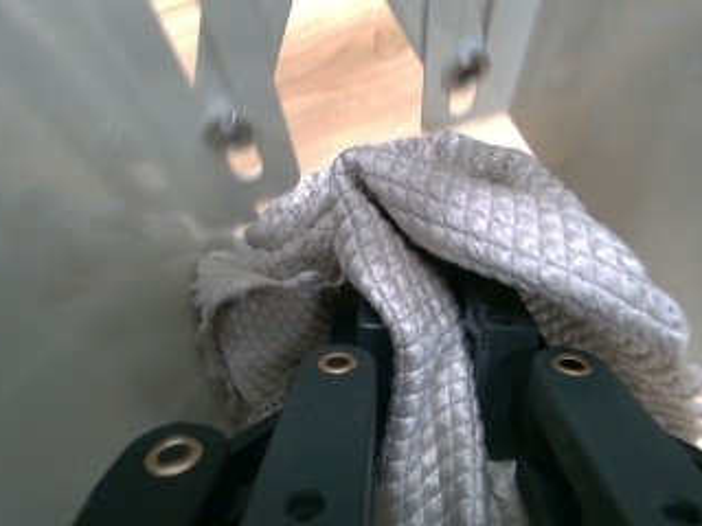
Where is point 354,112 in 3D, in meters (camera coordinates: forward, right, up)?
(0.149, 0.001, 0.047)

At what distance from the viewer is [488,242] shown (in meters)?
0.078

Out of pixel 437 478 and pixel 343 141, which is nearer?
pixel 437 478

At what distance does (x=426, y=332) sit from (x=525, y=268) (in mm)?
19

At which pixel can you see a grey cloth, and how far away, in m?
(415, 321), 0.079 m

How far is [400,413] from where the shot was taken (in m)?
0.077

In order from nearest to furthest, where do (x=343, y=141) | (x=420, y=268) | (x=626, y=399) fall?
(x=626, y=399) < (x=420, y=268) < (x=343, y=141)

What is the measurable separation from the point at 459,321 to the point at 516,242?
1.8 cm

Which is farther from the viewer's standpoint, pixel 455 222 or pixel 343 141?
pixel 343 141

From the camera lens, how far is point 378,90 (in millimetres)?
152

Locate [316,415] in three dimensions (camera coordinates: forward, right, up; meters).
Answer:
(0.062, -0.004, -0.020)

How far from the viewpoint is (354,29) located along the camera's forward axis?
16.4 centimetres

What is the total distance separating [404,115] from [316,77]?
0.106ft

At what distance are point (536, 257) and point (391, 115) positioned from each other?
0.283 ft

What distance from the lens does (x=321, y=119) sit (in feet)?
0.487

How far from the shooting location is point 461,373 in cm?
7.9

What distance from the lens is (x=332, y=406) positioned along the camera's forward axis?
6.4 cm

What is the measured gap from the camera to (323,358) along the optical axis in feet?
0.245
